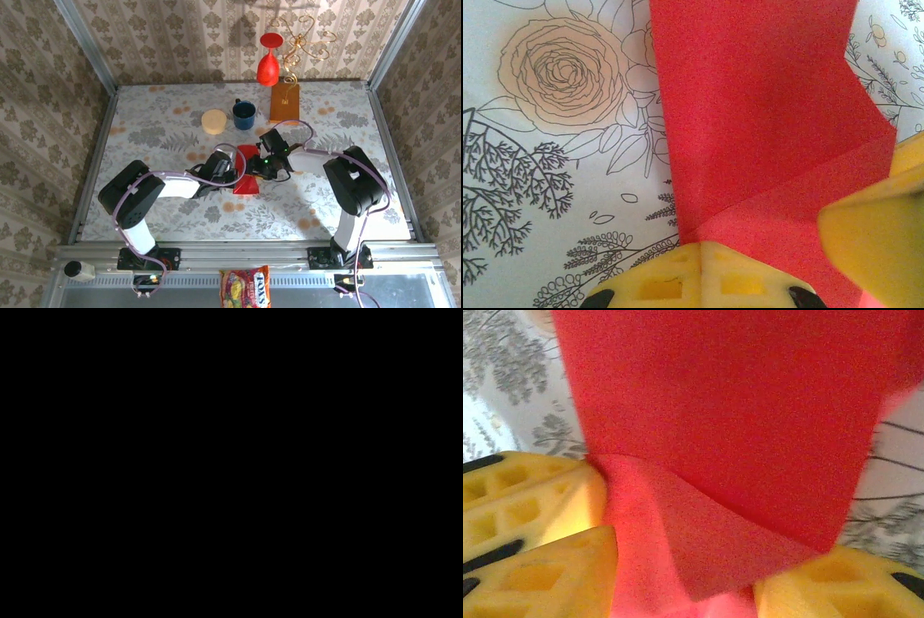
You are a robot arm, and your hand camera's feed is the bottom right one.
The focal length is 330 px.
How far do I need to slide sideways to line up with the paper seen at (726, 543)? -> 0.5 inches right.
